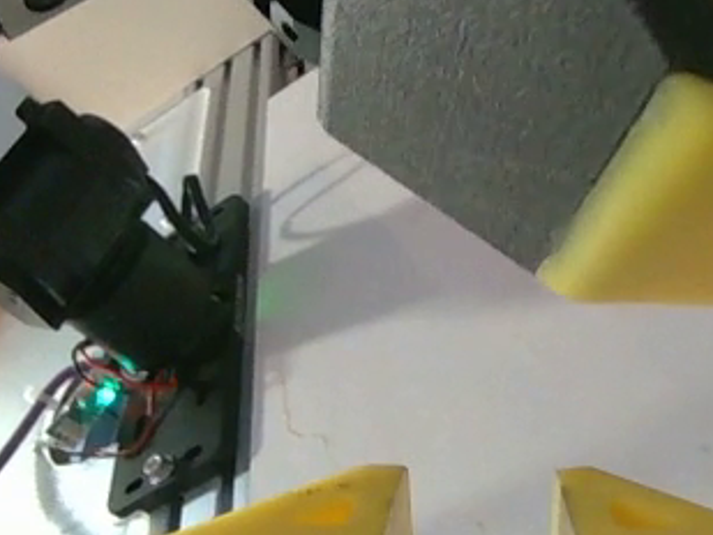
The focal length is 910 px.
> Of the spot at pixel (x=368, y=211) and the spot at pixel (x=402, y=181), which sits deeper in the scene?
The spot at pixel (x=368, y=211).
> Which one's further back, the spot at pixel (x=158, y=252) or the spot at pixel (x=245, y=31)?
The spot at pixel (x=245, y=31).
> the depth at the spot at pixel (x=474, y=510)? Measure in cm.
Approximately 32.2 centimetres.
